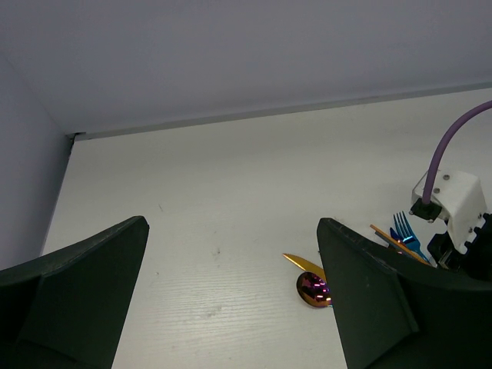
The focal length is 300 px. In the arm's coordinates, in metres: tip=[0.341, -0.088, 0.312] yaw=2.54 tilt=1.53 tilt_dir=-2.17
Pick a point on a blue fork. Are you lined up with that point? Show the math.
Blue fork: at (403, 230)
Where the gripper would land, going straight down: (255, 340)
Offset right in the image ~ 0.227 m
Offset up in the image ~ 0.145 m
Image right, in the arm's axes = (cos(yaw), sin(yaw)) = (cos(2.54), sin(2.54)) = (-0.824, 0.566)
Image up, in the arm's axes = (-sin(yaw), cos(yaw)) = (-0.566, -0.824)
Move = offset right * image right + offset up * image up = 0.227 * (-0.824, 0.566) + 0.145 * (-0.566, -0.824) = (-0.269, 0.009) m
Target = tip + move = (0.341, -0.088) + (-0.269, 0.009) = (0.072, -0.079) m
Length of the move = sqrt((-0.269)**2 + 0.009**2) = 0.269 m
Lined up (within 0.02 m)? 0.269 >= 0.02, so no
